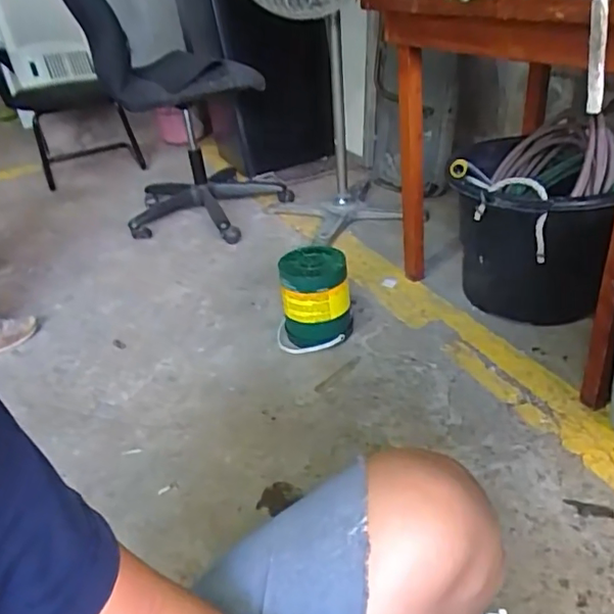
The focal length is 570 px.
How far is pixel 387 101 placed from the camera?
2.10 meters

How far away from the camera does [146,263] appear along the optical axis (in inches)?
75.45

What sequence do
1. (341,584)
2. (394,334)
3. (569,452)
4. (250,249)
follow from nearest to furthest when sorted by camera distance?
1. (341,584)
2. (569,452)
3. (394,334)
4. (250,249)

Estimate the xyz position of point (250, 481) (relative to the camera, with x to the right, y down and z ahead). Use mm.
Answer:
(-105, 326, 1076)

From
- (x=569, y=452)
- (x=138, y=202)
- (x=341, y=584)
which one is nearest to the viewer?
(x=341, y=584)

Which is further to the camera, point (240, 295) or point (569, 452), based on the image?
point (240, 295)

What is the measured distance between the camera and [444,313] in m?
1.49

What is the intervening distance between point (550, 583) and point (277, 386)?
0.66m

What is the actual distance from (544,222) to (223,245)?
42.05 inches

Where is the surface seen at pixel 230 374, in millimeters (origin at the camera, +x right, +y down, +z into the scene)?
(-181, 160, 1360)

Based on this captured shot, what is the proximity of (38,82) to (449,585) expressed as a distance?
2.67 meters

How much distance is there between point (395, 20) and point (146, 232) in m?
1.14

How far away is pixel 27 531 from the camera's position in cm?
28.7

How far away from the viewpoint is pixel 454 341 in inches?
54.01

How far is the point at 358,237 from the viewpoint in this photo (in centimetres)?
188.4

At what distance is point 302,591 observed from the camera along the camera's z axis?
0.38 m

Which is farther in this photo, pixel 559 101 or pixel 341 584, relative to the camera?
pixel 559 101

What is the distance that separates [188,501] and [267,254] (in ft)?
3.13

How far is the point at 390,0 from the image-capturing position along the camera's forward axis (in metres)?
1.20

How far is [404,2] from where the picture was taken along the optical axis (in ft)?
3.79

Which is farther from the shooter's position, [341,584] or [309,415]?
[309,415]

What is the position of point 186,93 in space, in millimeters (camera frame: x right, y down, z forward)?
(-377, -668, 1789)

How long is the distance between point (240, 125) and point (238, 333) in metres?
1.23
